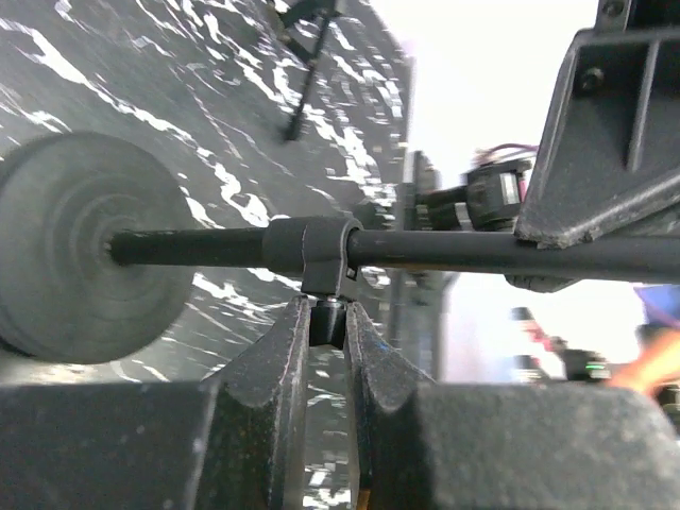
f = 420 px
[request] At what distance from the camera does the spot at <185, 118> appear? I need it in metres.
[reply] Approx. 0.295 m
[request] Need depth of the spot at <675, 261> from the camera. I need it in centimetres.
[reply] Approx. 10.1 cm
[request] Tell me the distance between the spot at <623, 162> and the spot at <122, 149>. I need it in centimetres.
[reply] Approx. 24.2 cm
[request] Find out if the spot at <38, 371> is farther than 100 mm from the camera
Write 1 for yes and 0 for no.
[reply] 1
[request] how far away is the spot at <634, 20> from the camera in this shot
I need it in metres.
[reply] Approx. 0.138 m
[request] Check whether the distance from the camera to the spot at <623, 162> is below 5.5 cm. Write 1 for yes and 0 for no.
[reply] 0
